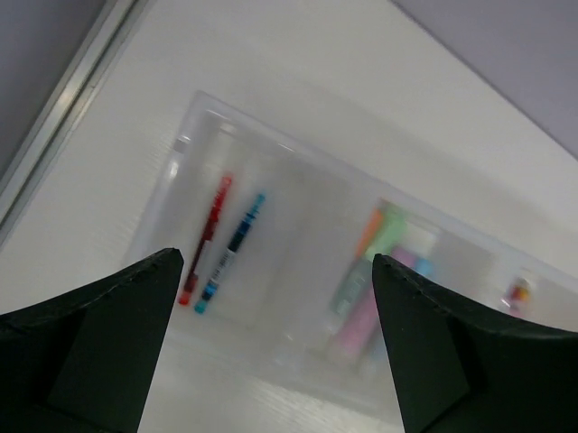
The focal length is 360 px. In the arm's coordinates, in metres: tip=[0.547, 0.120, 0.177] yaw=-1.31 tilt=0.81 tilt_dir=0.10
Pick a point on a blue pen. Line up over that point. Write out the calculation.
Blue pen: at (244, 227)
Spot straight below the gripper: (251, 224)
Gap right in the picture ~ -0.007 m
Gap up in the picture ~ -0.002 m
Picture right, in the arm's axes = (cos(yaw), sin(yaw)) = (cos(-1.31), sin(-1.31)) = (0.258, -0.966)
Picture up, in the arm's axes = (-sin(yaw), cos(yaw)) = (0.966, 0.258)
Move = gap right * picture right + gap up * picture up = -0.007 * (0.258, -0.966) + (-0.002) * (0.966, 0.258) = (-0.004, 0.006) m
New position = tip + move = (0.547, 0.120) + (-0.004, 0.006) = (0.543, 0.126) m
Distance to move = sqrt((-0.004)**2 + 0.006**2) = 0.007 m
Lined up to begin with (within 0.02 m)? 0.007 < 0.02, so yes
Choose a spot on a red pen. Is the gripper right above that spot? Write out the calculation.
Red pen: at (211, 223)
Spot straight below the gripper: (251, 224)
Gap right in the picture ~ -0.033 m
Gap up in the picture ~ 0.001 m
Picture right, in the arm's axes = (cos(yaw), sin(yaw)) = (cos(-1.31), sin(-1.31)) = (0.258, -0.966)
Picture up, in the arm's axes = (-sin(yaw), cos(yaw)) = (0.966, 0.258)
Move = gap right * picture right + gap up * picture up = -0.033 * (0.258, -0.966) + 0.001 * (0.966, 0.258) = (-0.008, 0.032) m
New position = tip + move = (0.547, 0.120) + (-0.008, 0.032) = (0.539, 0.152) m
Distance to move = sqrt((-0.008)**2 + 0.032**2) = 0.033 m
Lined up (within 0.02 m)? 0.033 >= 0.02, so no
